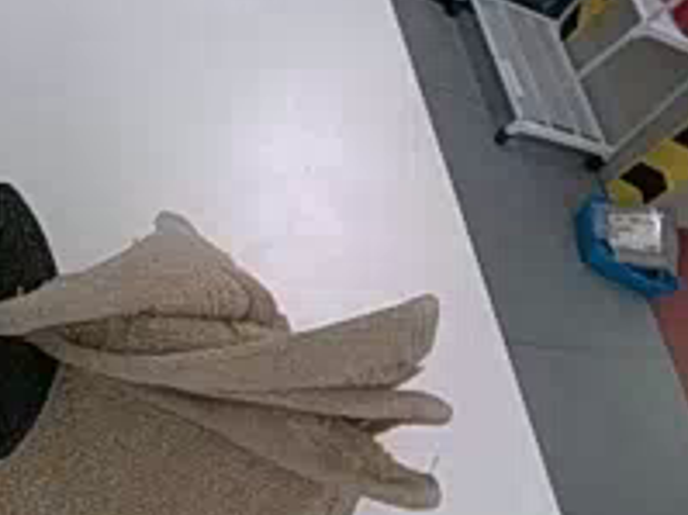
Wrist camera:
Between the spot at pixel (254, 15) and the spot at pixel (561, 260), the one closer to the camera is the spot at pixel (254, 15).
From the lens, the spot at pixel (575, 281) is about 2.05 m away.
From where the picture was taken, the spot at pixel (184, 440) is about 0.31 m away.
